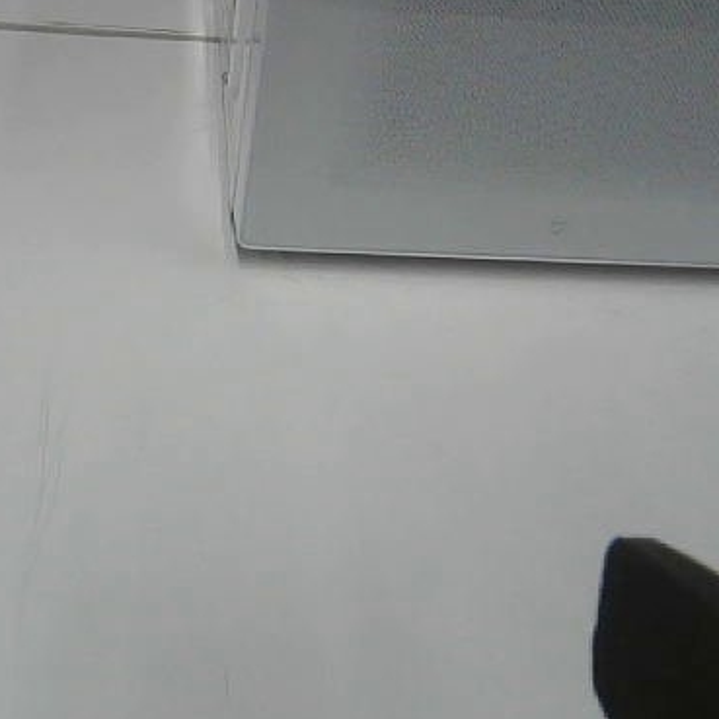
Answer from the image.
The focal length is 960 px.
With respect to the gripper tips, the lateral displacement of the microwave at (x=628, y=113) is 20.9 centimetres right.
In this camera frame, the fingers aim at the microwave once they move up.
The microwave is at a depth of 48.4 centimetres.
